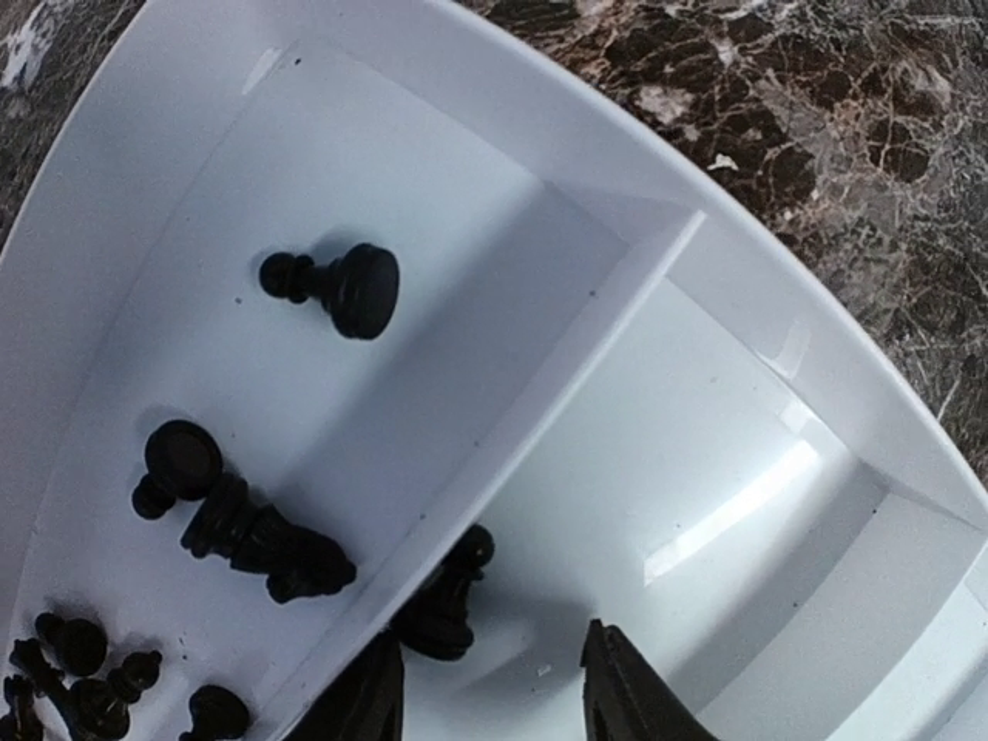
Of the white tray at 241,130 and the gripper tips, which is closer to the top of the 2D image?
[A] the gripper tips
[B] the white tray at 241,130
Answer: [B] the white tray at 241,130
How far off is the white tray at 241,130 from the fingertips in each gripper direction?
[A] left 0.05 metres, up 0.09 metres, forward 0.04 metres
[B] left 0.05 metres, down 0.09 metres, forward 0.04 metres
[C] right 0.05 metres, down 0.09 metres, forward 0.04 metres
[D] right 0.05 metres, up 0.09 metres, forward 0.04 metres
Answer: [A] left 0.05 metres, up 0.09 metres, forward 0.04 metres
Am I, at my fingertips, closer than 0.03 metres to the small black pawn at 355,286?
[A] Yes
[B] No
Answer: [B] No
